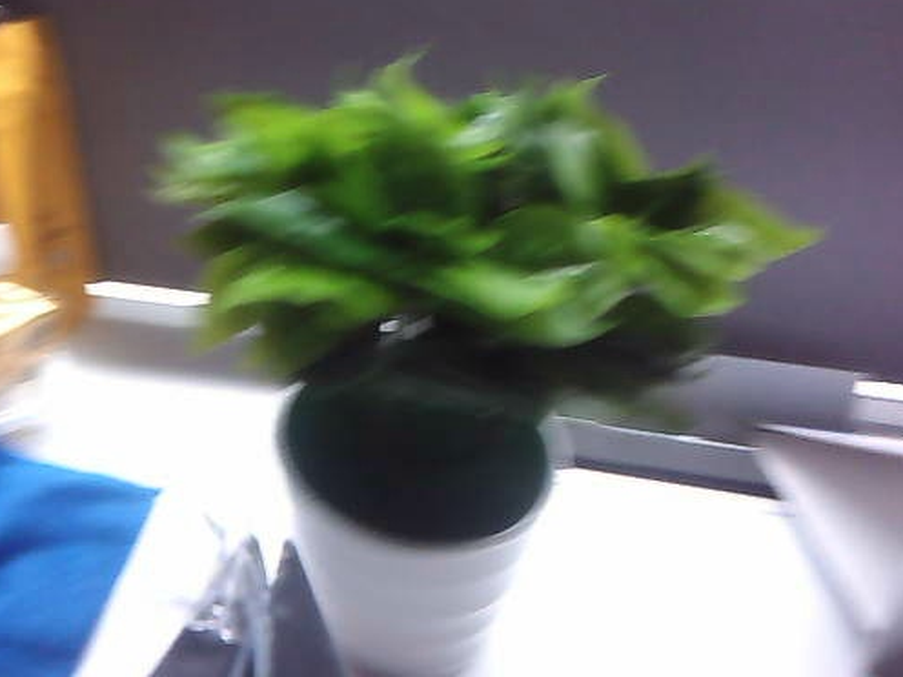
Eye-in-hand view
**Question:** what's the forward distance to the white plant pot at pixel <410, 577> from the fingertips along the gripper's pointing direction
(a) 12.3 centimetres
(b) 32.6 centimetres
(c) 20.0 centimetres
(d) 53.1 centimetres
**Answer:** (c)

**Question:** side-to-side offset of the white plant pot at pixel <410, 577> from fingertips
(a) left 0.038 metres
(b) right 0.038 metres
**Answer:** (b)

